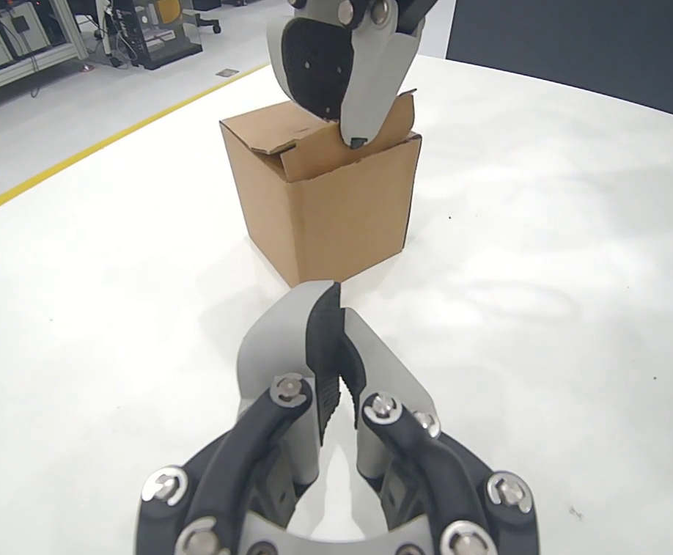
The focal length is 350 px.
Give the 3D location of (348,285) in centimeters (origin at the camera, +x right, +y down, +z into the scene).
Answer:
(0.8, 0.6, 23.2)

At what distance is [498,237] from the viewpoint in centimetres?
26.2

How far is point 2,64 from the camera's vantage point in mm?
2107

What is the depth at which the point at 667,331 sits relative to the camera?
0.20 m

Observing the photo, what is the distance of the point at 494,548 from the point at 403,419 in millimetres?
30

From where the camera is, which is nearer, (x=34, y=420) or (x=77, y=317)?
(x=34, y=420)

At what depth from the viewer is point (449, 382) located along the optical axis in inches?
7.17

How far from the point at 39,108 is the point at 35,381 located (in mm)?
2720

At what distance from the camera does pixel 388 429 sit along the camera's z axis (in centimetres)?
7.7

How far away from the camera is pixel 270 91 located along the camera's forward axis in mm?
451

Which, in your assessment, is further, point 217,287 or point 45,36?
point 45,36

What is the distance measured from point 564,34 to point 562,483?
103.9 centimetres

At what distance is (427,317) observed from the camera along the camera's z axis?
0.21 meters

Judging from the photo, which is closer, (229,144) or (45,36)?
(229,144)

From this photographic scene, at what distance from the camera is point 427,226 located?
0.894 ft

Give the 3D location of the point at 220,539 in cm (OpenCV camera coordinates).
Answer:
(-2.2, 4.8, 5.9)

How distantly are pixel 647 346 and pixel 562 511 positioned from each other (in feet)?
0.39

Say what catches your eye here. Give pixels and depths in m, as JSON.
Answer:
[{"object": "carton", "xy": [325, 216], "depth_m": 0.191}]
